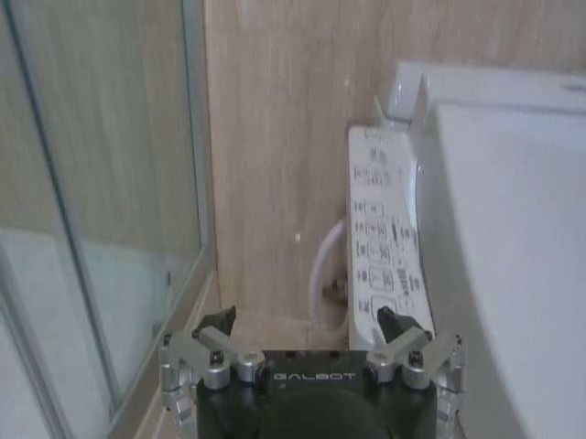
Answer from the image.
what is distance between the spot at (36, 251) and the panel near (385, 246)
38.9 cm.
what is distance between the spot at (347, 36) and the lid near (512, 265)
46.4 cm.
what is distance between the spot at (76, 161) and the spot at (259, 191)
37.4 cm.
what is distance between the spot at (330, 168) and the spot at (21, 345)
54.4 cm.
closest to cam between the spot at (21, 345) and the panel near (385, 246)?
The panel near (385, 246).
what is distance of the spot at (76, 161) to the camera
38.1 cm.
